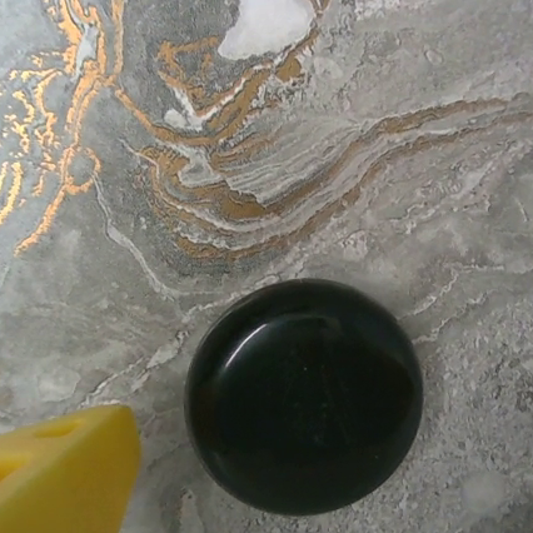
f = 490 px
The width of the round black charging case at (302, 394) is 4.9 centimeters.
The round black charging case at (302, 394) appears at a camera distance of 9.6 centimeters.
